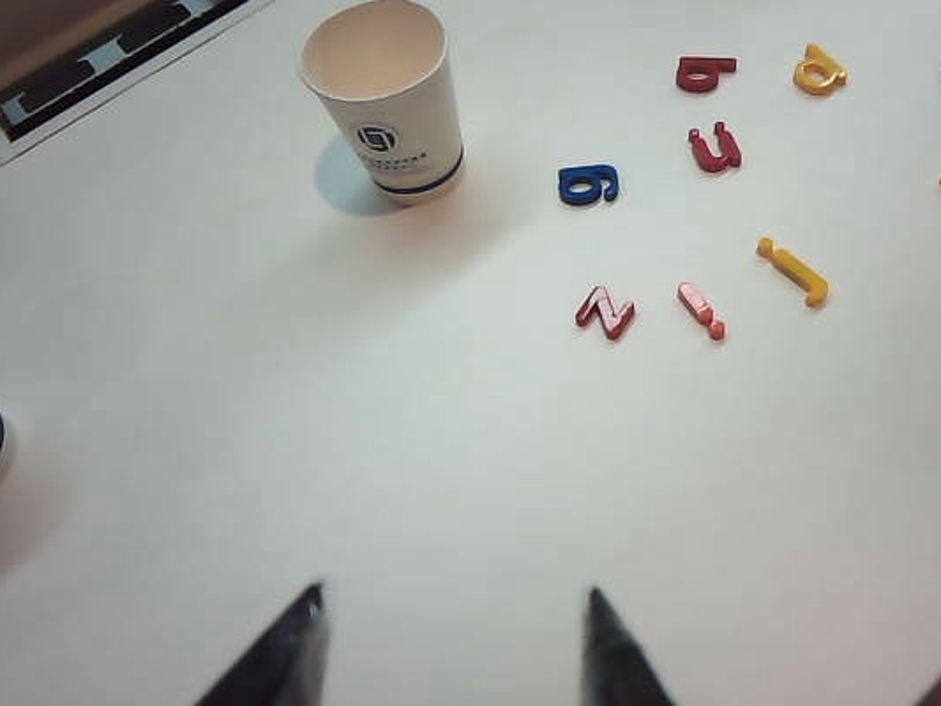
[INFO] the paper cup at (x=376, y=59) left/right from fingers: left: 7.5 cm
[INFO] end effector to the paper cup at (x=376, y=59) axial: 36.2 cm
